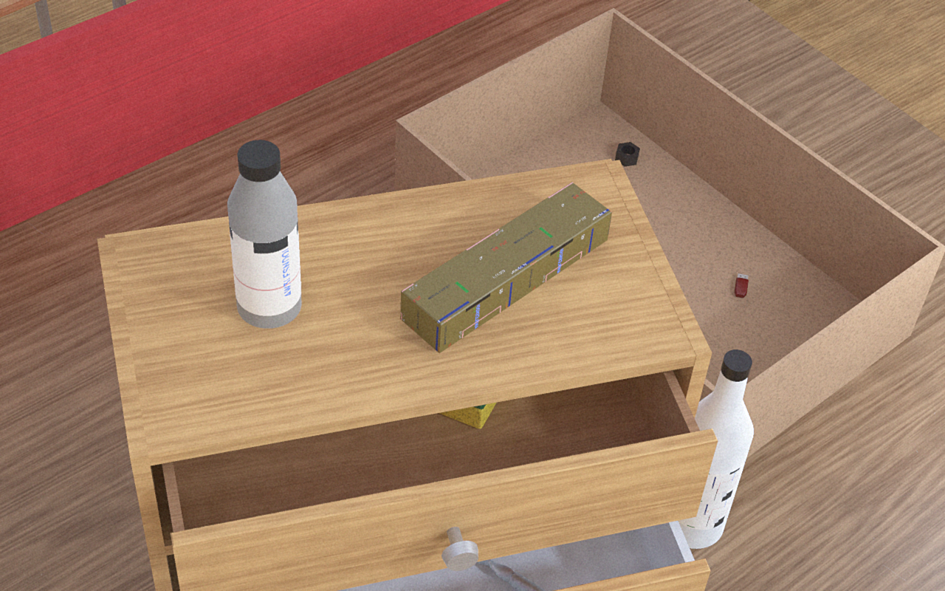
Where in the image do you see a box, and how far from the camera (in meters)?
(504, 267), 1.194 meters

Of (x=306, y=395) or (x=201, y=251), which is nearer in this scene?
(x=306, y=395)

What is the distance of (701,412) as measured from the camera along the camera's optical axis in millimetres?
1657

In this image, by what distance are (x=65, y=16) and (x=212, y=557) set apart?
9.384 feet

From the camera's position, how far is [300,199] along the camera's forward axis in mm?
2148

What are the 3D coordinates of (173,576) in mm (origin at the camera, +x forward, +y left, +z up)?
(1308, 256, -240)

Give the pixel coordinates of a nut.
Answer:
(627, 150)

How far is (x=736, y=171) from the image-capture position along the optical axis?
7.045 ft

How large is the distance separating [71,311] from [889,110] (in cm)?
124.9

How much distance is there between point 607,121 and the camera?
7.506 feet

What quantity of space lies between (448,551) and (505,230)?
262 mm

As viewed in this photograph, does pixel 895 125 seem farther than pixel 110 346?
Yes

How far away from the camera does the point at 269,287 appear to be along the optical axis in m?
1.150

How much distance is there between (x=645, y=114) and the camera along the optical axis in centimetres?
224.7

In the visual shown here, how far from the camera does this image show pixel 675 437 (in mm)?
1153

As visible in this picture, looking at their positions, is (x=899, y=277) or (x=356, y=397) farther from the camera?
(x=899, y=277)

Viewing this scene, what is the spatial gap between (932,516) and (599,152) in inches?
28.35

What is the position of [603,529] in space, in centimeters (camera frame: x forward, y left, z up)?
(120.6, -10.3, -18.4)

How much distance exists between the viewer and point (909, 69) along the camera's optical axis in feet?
12.249
